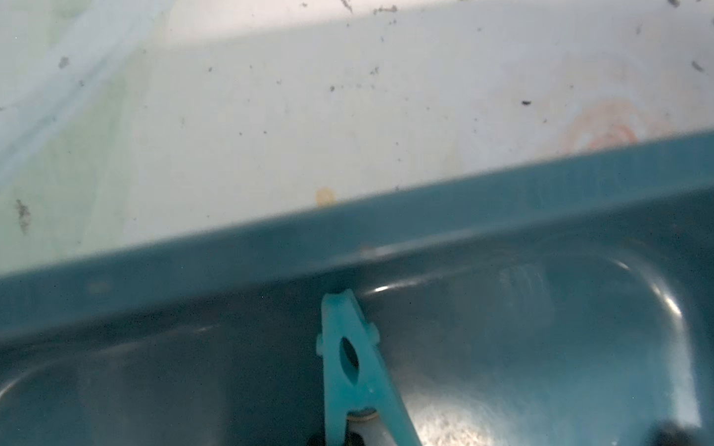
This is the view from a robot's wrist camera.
How far is pixel <584, 364> from where the picture was taken, in cm? Leave out the unit.
10.1
Would pixel <350, 395> be farther from the viewpoint than pixel <395, 64>? (Y/N)
N
Find the depth of pixel <436, 58>. Give it in cm. Leave out the unit.
10.1
Is the camera more than 4 cm away from pixel <309, 403>? (Y/N)
Y
